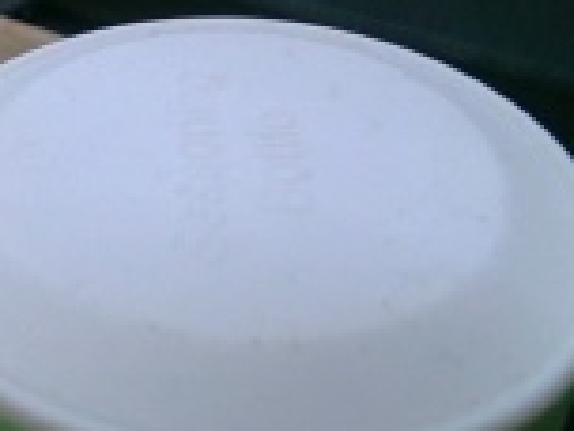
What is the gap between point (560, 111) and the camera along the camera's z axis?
15.3 cm

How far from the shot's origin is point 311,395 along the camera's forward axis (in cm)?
5.5

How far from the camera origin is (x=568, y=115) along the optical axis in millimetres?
153

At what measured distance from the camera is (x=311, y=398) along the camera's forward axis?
0.055 meters

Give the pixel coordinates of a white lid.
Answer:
(247, 232)

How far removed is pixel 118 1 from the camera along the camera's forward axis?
17.4cm
